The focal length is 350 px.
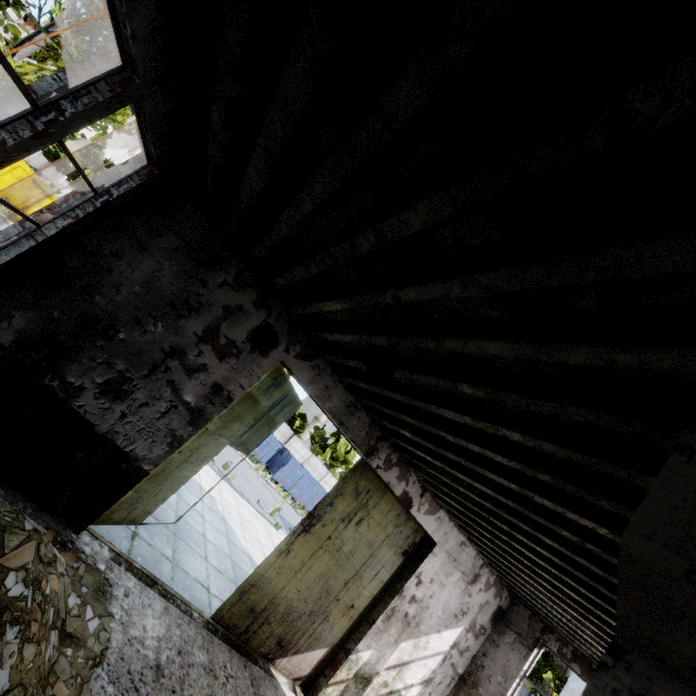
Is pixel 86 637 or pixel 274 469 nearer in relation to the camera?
pixel 86 637

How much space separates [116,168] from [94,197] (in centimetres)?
50

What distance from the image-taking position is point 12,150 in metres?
2.76

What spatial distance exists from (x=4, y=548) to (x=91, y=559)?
2.21m

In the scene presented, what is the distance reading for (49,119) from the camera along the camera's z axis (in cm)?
279

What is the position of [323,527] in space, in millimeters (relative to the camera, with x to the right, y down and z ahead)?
(-491, 3608, 6977)

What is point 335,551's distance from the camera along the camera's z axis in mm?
7117

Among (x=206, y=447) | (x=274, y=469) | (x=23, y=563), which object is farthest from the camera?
(x=274, y=469)

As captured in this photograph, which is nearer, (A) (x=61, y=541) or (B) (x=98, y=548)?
(A) (x=61, y=541)

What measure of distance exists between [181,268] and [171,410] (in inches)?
87.6

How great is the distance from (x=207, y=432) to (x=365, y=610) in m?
5.24

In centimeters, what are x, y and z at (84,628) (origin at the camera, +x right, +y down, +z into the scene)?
(-303, 322, 400)

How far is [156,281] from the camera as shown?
5.26 m

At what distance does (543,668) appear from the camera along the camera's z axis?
44.0 m

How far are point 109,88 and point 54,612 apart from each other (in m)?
5.01

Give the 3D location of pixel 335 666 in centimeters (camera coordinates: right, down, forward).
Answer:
(-25, 646, 707)

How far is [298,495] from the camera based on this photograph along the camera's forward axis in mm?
27781

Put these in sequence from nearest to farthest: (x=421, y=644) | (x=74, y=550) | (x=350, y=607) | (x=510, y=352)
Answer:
(x=510, y=352) → (x=74, y=550) → (x=350, y=607) → (x=421, y=644)

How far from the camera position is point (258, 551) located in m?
11.5

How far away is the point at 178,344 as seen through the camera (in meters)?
5.44

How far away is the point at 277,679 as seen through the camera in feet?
21.4

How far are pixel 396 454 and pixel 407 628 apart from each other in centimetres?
396

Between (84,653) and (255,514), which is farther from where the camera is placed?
(255,514)
